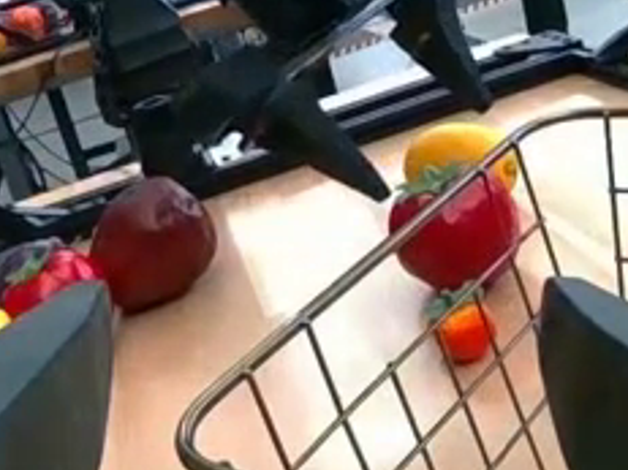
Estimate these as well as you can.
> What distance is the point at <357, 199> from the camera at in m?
0.655 metres
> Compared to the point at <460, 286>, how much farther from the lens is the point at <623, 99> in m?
0.211 metres
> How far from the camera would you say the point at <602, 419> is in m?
0.095 metres
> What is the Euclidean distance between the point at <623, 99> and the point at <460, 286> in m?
0.297 metres
